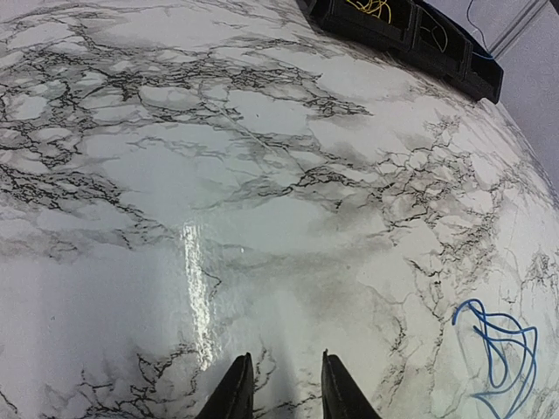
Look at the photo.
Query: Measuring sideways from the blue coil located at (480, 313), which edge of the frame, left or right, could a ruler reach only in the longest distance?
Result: left
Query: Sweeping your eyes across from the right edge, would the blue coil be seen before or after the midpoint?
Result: before
